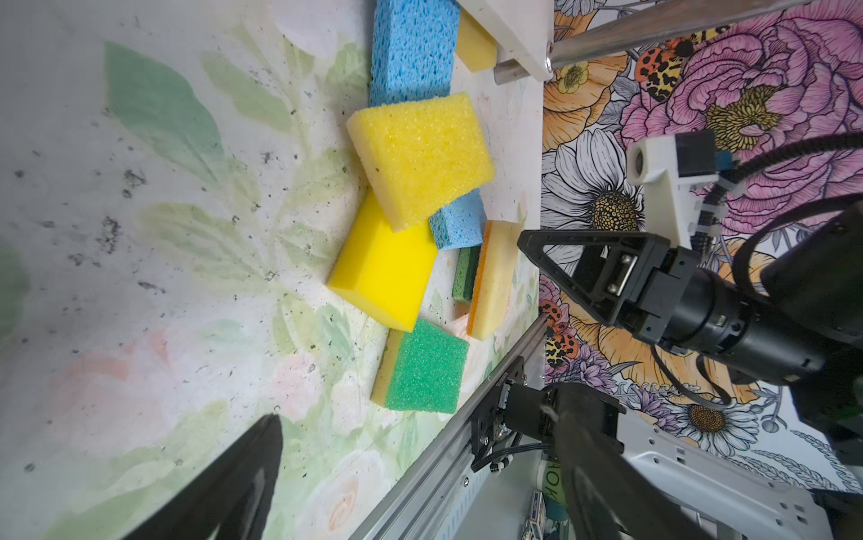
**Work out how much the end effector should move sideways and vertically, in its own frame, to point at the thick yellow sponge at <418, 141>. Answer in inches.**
0.1 inches left, then 2.5 inches up

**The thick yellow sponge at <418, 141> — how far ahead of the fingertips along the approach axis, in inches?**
5.7 inches

